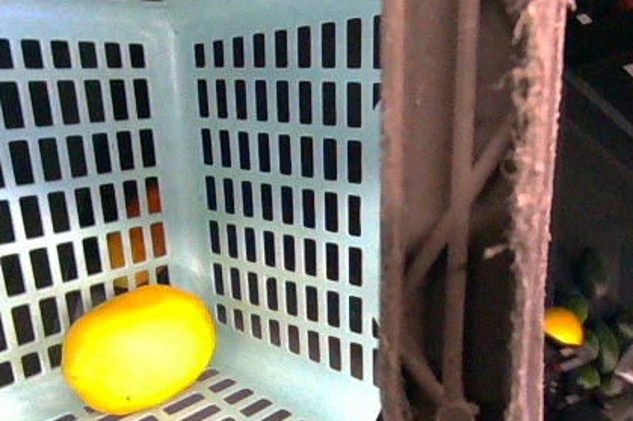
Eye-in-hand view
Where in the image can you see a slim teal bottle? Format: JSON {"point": null}
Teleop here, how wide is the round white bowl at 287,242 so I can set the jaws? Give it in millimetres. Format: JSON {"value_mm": null}
Can you see a lemon? Format: JSON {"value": true}
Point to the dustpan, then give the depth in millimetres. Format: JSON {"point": null, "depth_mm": null}
